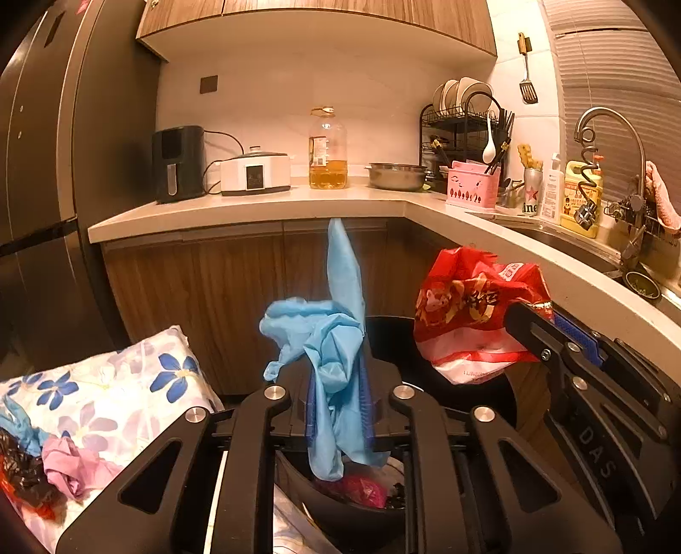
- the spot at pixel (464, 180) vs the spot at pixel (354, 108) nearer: The spot at pixel (464, 180).
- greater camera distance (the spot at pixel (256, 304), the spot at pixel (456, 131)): The spot at pixel (456, 131).
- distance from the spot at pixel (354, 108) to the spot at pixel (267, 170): 0.582m.
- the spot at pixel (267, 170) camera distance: 0.826m.
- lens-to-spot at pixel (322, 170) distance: 0.946m.
